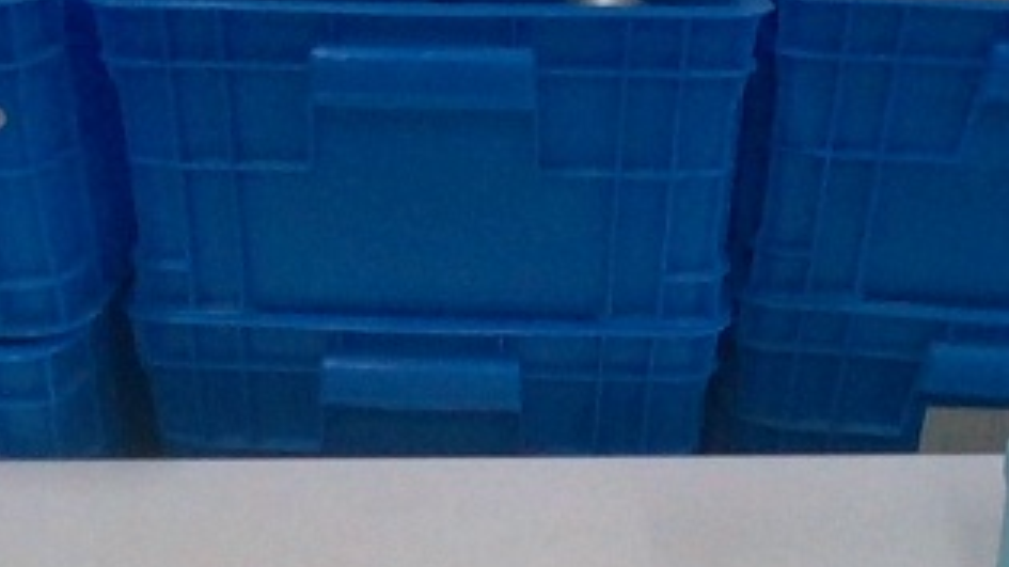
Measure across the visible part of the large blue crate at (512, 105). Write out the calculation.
Real size ~ 28.5 cm
Endpoints: (123, 105), (738, 105)
Apparent size = 738 - 123 = 615 px
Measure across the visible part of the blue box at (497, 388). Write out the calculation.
Real size ~ 28.8 cm
Endpoints: (150, 379), (704, 394)
Apparent size = sqrt((704 - 150)**2 + (394 - 379)**2) = 554 px
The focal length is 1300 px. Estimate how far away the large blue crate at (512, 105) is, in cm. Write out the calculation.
Depth = focal length * real size / apparent size = 1300 * 28.5 / 615 = 60.2 cm
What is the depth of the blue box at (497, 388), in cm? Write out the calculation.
Depth = focal length * real size / apparent size = 1300 * 28.8 / 554 = 67.6 cm
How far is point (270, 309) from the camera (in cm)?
65.4
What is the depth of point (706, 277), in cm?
64.4
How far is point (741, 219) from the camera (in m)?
0.68
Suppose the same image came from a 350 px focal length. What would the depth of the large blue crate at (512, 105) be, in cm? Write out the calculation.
Depth = focal length * real size / apparent size = 350 * 28.5 / 615 = 16.2 cm
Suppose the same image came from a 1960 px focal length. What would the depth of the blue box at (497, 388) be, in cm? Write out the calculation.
Depth = focal length * real size / apparent size = 1960 * 28.8 / 554 = 101.9 cm
